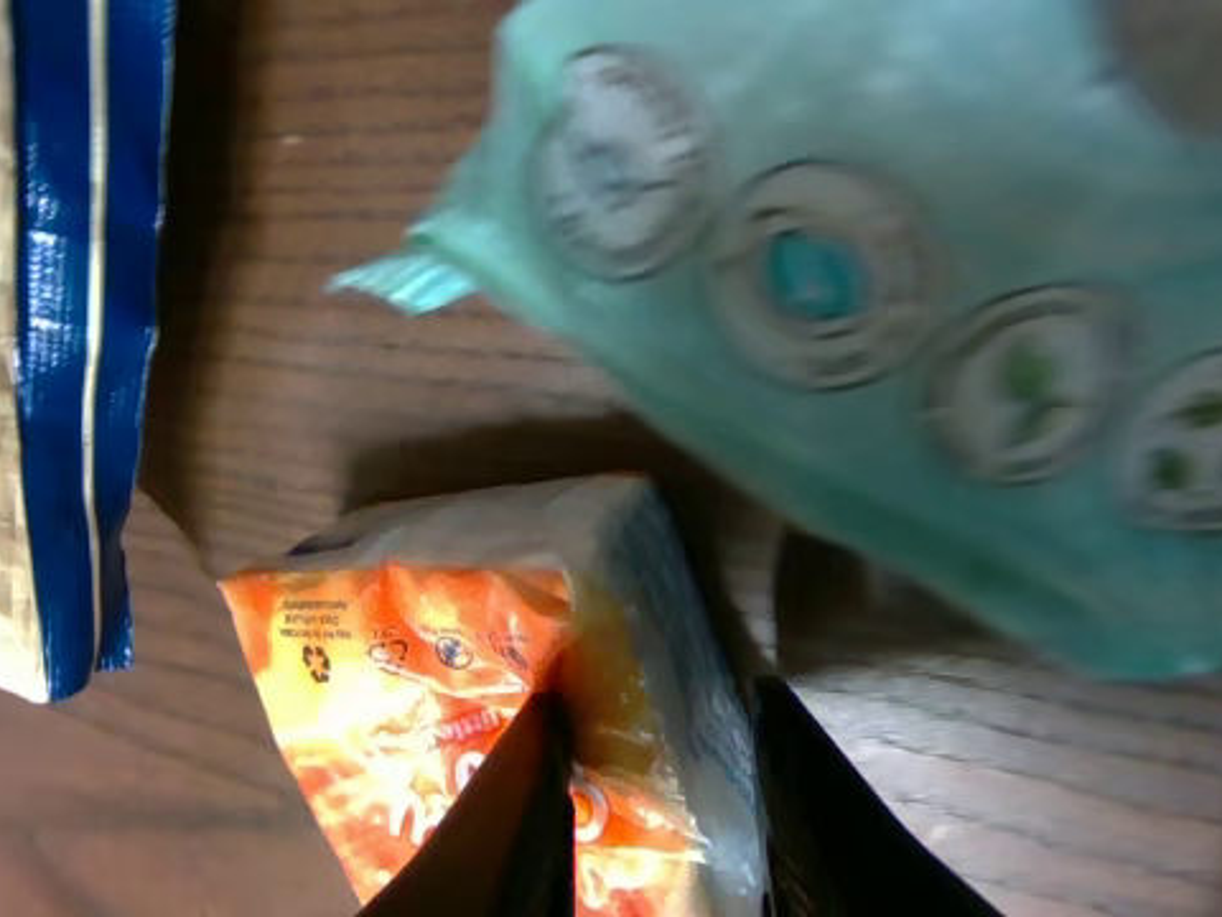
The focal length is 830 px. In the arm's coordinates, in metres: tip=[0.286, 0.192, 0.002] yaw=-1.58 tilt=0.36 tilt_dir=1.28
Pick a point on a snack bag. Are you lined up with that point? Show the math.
Snack bag: at (467, 599)
Where the gripper would land: (635, 758)
Error right in the image ≈ -0.015 m
Error up in the image ≈ 0.021 m
Image right, in the arm's axes = (cos(yaw), sin(yaw)) = (cos(-1.58), sin(-1.58)) = (-0.009, -1.000)
Image up, in the arm's axes = (-sin(yaw), cos(yaw)) = (1.000, -0.009)
Move = error right × image right + error up × image up = -0.015 × (-0.009, -1.000) + 0.021 × (1.000, -0.009) = (0.021, 0.015) m
Goal = tip + move = (0.286, 0.192) + (0.021, 0.015) = (0.307, 0.207) m
Distance to move = √(0.021² + 0.015²) = 0.026 m
Lined up (within 0.02 m)? 0.026 ≥ 0.02, so no
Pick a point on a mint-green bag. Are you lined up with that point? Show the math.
Mint-green bag: at (1019, 294)
Where the gripper would land: (635, 758)
Error right in the image ≈ 0.031 m
Error up in the image ≈ 0.056 m
Image right, in the arm's axes = (cos(yaw), sin(yaw)) = (cos(-1.58), sin(-1.58)) = (-0.009, -1.000)
Image up, in the arm's axes = (-sin(yaw), cos(yaw)) = (1.000, -0.009)
Move = error right × image right + error up × image up = 0.031 × (-0.009, -1.000) + 0.056 × (1.000, -0.009) = (0.056, -0.032) m
Goal = tip + move = (0.286, 0.192) + (0.056, -0.032) = (0.342, 0.160) m
Distance to move = √(0.056² + (-0.032)²) = 0.064 m
Lined up (within 0.02 m)? 0.064 ≥ 0.02, so no
